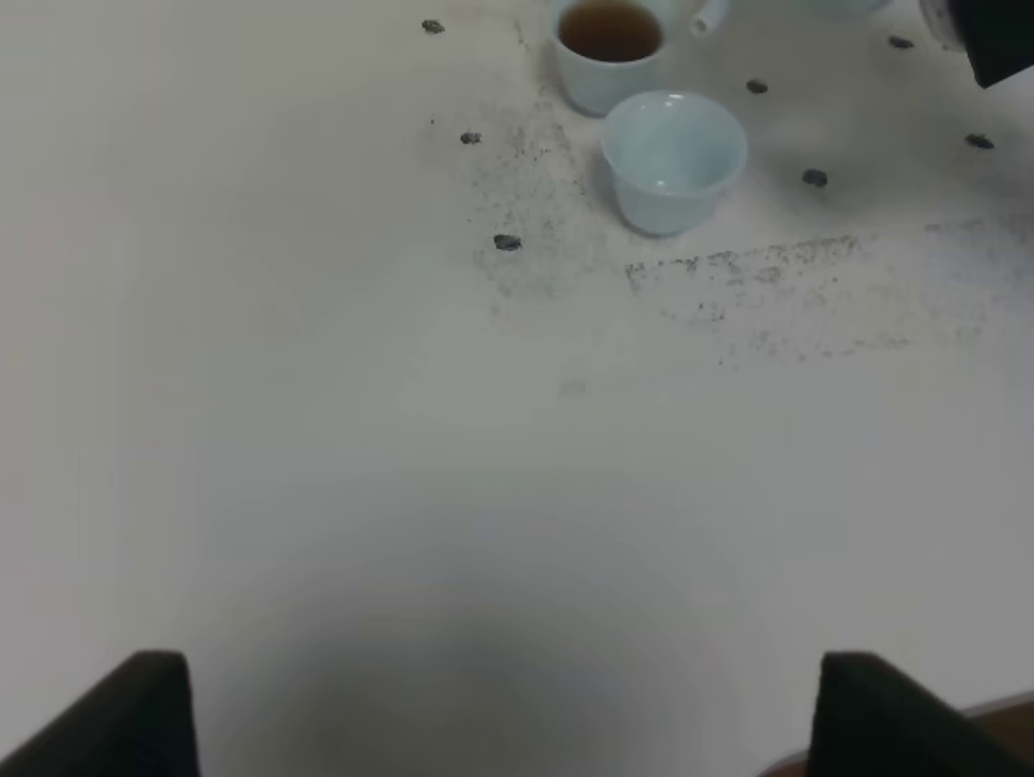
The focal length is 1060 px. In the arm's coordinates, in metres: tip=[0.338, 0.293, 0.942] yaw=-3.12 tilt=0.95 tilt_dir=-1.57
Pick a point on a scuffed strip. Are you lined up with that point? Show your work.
Scuffed strip: at (824, 300)
Where the gripper would land if lowered straight down: below the picture
Gap right in the picture ≈ 0.135 m
Gap up in the picture ≈ 0.213 m
Picture right, in the arm's axes = (cos(yaw), sin(yaw)) = (cos(-3.12), sin(-3.12)) = (-1.000, -0.022)
Picture up, in the arm's axes = (-sin(yaw), cos(yaw)) = (0.022, -1.000)
Move = gap right × picture right + gap up × picture up = 0.135 × (-1.000, -0.022) + 0.213 × (0.022, -1.000) = (-0.130, -0.216) m
Goal = tip + move = (0.338, 0.293) + (-0.130, -0.216) = (0.208, 0.077) m
Distance to move = √((-0.130)² + (-0.216)²) = 0.252 m
Lined up (within 0.02 m)? 0.252 ≥ 0.02, so no
